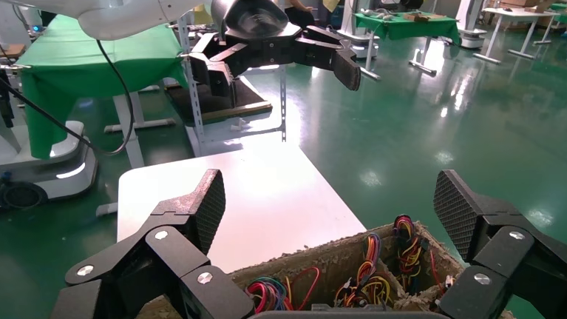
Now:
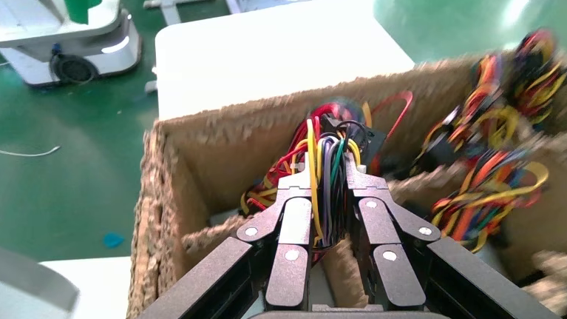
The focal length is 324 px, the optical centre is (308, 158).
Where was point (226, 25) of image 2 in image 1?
[185, 170]
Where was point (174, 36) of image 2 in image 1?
[138, 178]
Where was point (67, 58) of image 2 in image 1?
[15, 185]
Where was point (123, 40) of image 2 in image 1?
[80, 166]
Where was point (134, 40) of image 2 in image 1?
[90, 164]
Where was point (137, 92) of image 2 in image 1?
[87, 216]
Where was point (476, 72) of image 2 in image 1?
[366, 245]
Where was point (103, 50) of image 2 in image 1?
[57, 176]
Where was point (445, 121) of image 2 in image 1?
[344, 287]
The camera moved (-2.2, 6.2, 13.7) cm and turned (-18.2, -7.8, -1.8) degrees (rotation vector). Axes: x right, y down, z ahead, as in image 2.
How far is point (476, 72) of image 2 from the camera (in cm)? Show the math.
Same point in image 1: (366, 245)
Lens distortion: small
Without the rotation = (366, 245) rotated by (18.2, 7.8, 1.8) degrees = (409, 143)
Shift in y = 143 − 72 = 71 px
Pixels from centre = 143 − 158 = -15 px
Depth = (focal length × move down − pixels from centre × move ahead) / shift = (324 × 6.2 − (-15) × 13.7) / 71 = (2008.8 − (-205.5)) / 71 = 2214.3 / 71 = 31.2 cm
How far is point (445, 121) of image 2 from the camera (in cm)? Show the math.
Same point in image 1: (344, 287)
Lens distortion: small
Without the rotation = (344, 287) rotated by (18.2, 7.8, 1.8) degrees = (383, 181)
Shift in x = 383 − 445 = -62 px
Pixels from centre = 383 − 308 = 75 px
Depth = (focal length × move right − pixels from centre × move ahead) / shift = (324 × (-2.2) − 75 × 13.7) / (-62) = (-712.8 − 1027.5) / (-62) = -1740.3 / (-62) = 28.1 cm
